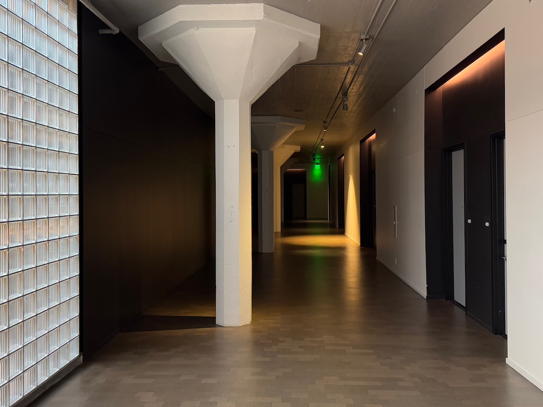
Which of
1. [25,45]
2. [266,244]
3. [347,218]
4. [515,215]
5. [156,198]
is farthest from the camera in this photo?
[347,218]

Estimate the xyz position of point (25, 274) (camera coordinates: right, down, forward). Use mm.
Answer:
(-1895, 544, 3611)

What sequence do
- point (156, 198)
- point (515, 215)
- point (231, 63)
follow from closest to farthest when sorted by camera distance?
point (515, 215) < point (231, 63) < point (156, 198)

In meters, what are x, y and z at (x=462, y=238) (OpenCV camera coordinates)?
(2.78, 0.51, 6.75)

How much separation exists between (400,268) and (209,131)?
536cm

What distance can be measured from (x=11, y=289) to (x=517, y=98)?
4.56 metres

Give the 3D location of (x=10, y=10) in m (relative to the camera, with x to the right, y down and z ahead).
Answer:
(-1.91, -1.41, 3.36)

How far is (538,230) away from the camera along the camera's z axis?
3968 millimetres

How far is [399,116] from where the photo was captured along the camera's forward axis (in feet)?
29.6

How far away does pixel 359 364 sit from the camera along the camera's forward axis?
4534 millimetres

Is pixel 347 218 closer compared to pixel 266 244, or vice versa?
pixel 266 244

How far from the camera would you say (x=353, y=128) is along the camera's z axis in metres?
14.3

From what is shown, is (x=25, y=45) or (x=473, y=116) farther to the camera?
(x=473, y=116)

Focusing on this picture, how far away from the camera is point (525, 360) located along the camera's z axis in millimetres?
4210

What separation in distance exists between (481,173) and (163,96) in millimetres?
4699

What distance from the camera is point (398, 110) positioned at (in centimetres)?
904

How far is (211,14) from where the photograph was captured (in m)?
4.84

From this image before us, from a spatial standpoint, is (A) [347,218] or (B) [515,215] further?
(A) [347,218]

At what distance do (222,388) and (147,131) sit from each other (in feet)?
12.3

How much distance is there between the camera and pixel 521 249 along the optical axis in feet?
14.1

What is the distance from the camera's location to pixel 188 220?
29.8ft

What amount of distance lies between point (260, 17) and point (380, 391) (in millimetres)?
3756

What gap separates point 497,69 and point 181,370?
4.66 metres
